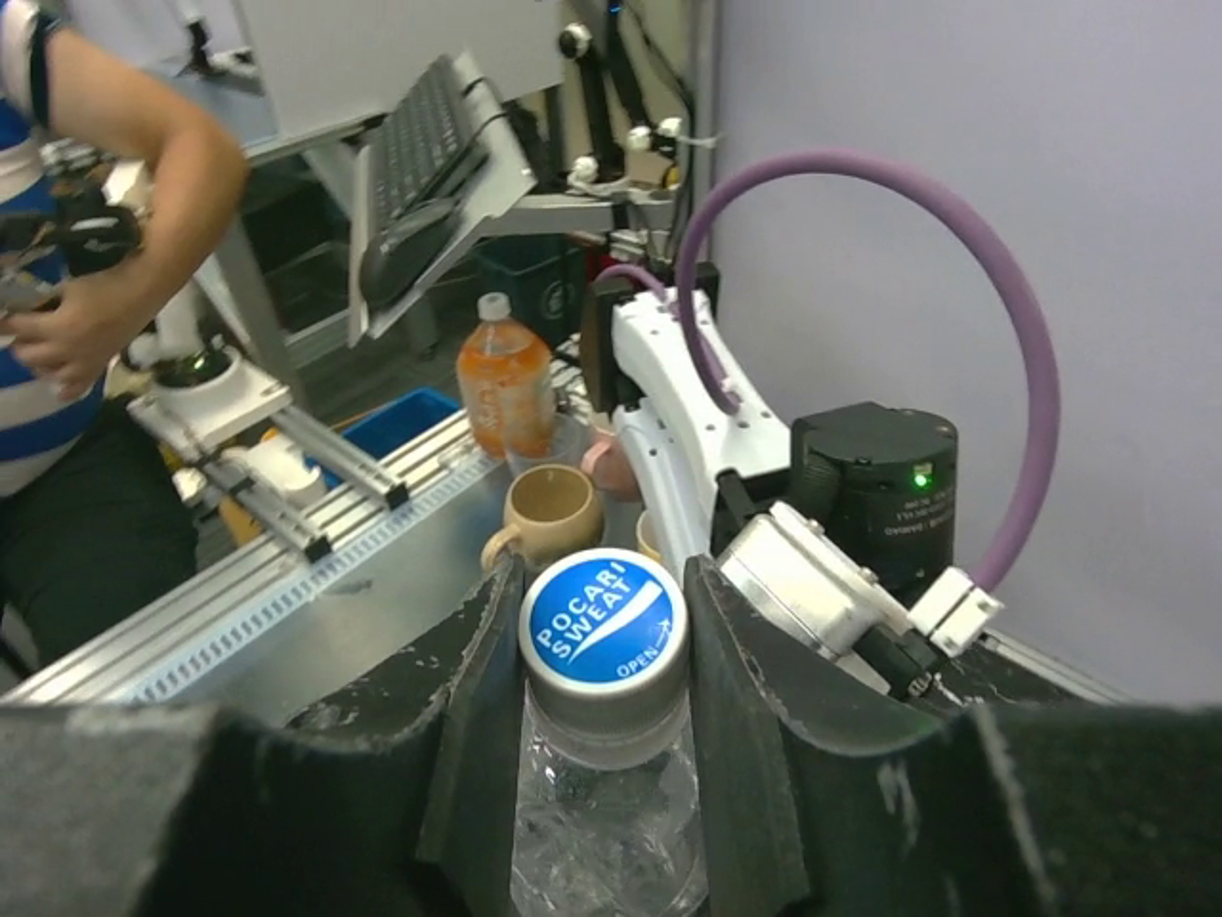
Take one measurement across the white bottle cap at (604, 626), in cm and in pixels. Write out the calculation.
Physical size ≈ 3.7 cm
Opposite edges: (604, 549), (604, 767)
Size in the image = 767 - 549 = 218 px
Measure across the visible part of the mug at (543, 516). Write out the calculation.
Physical size ≈ 9.5 cm
Opposite edges: (505, 518), (602, 514)
Size in the image = √((602 - 505)² + (518 - 514)²) = 97 px
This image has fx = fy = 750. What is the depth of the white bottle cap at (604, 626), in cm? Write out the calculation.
Depth = focal length · physical size / size in the image = 750 · 3.7 / 218 = 12.7 cm
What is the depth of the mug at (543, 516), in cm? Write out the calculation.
Depth = focal length · physical size / size in the image = 750 · 9.5 / 97 = 73.5 cm
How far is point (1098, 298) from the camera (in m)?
0.544
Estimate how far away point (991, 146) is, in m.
0.542
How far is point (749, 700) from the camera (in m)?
0.077
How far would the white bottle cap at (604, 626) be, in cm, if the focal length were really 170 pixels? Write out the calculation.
Depth = focal length · physical size / size in the image = 170 · 3.7 / 218 = 2.9 cm
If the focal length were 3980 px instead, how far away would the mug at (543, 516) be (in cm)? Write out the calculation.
Depth = focal length · physical size / size in the image = 3980 · 9.5 / 97 = 389.8 cm
